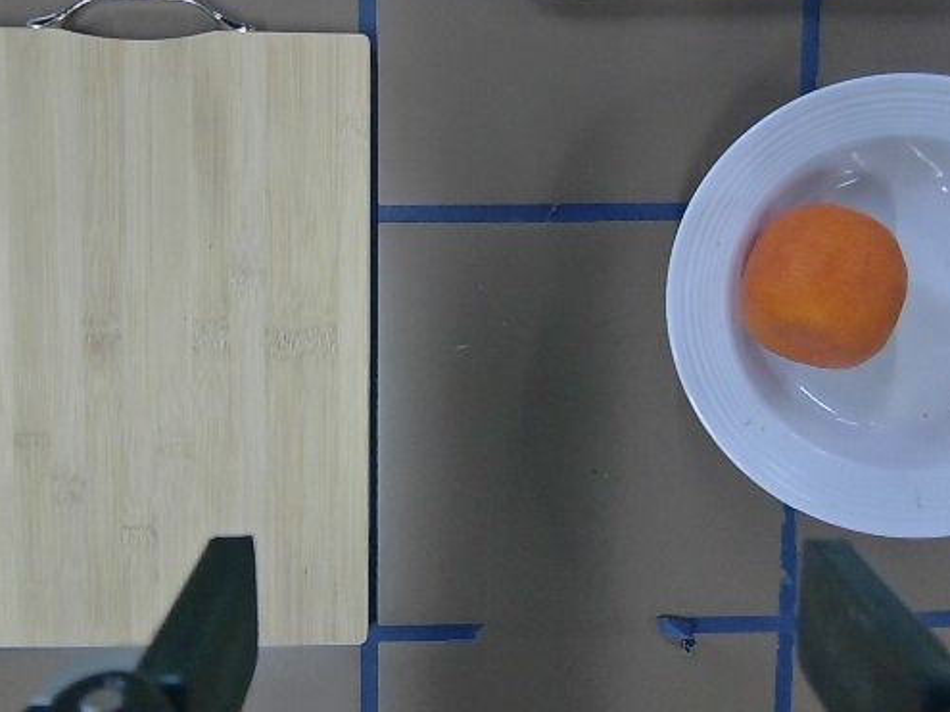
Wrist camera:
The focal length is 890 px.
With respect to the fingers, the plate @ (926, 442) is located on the right.
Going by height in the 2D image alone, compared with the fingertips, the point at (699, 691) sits lower.
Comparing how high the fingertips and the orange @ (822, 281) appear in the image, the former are lower.
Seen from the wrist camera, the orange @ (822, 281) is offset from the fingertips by 17 centimeters right.
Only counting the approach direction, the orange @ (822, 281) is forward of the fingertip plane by 28 centimeters.
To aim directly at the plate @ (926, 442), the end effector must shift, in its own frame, down.
